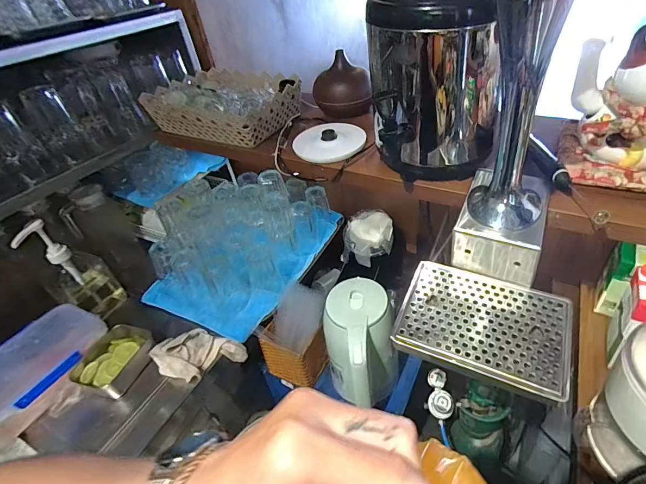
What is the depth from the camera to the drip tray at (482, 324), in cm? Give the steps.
Opposite edges: (401, 302), (572, 359)
True size across the view ≈ 27.0 cm
Size in pixels = √((572 - 401)² + (359 - 302)²) = 180 px
Focal length ≈ 370 px
Distance from the camera = focal length · true size / size in pixels = 370 · 27.0 / 180 = 55.5 cm
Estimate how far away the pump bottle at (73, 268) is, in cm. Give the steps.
Opposite edges: (25, 225), (112, 313)
True size across the view ≈ 29.7 cm
Size in pixels = √((112 - 25)² + (313 - 225)²) = 124 px
Distance from the camera = focal length · true size / size in pixels = 370 · 29.7 / 124 = 88.6 cm
